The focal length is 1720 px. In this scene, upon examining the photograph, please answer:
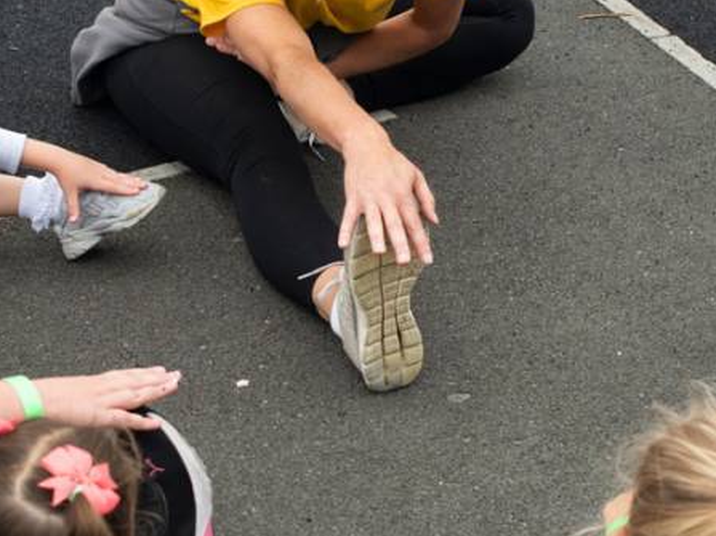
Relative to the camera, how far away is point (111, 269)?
3.41 m

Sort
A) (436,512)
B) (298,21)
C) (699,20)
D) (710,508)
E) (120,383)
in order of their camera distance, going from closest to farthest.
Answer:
(710,508)
(120,383)
(436,512)
(298,21)
(699,20)

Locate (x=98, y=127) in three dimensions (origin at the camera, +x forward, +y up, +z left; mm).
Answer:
(3840, 316, 582)

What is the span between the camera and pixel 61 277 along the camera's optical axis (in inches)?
133

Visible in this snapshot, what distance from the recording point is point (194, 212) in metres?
3.61

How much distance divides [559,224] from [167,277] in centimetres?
85

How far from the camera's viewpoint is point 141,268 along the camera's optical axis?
11.2 ft

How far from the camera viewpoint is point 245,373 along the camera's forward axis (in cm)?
317

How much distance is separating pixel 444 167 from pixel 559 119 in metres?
0.36

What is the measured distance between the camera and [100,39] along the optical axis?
370cm

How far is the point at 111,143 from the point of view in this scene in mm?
3793

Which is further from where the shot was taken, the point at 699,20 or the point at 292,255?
the point at 699,20

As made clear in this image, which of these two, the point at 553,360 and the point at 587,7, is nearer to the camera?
the point at 553,360

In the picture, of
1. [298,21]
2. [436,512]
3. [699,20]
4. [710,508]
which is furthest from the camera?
[699,20]

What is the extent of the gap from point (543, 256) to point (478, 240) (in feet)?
0.46

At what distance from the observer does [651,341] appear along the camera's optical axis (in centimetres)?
332

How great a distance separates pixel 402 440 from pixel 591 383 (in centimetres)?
40

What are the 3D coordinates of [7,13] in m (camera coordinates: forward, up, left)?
(4.19, 0.63, 0.86)

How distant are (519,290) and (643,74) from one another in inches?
38.4

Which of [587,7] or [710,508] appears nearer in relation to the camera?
[710,508]

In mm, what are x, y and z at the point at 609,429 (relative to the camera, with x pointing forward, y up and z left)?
(3101, -287, -447)

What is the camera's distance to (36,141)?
3.37 m

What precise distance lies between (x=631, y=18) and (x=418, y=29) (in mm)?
867
